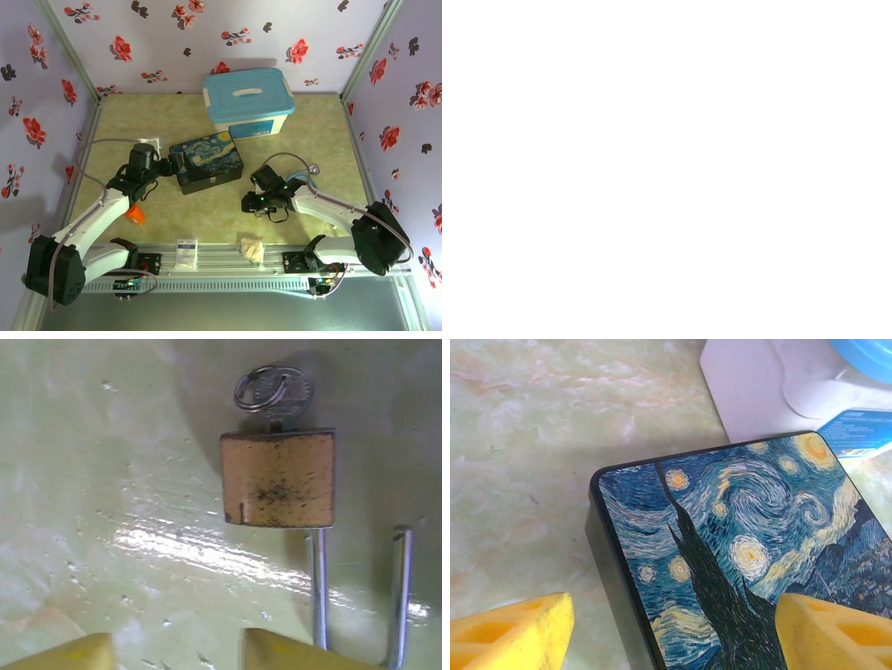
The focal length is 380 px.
* **TCP correction for the padlock seen at column 278, row 478:** right by 0.026 meters and up by 0.036 meters
* **side shift to align with the silver shackle seen at column 319, row 596:** right by 0.044 meters
* **the key seen at column 273, row 393 left or right of hand:** right
* **gripper line to the key seen at column 273, row 393, vertical (wrist cam):** up by 0.055 meters
* **fingertips to the padlock seen at column 278, row 478 along approach axis:** 0.023 meters
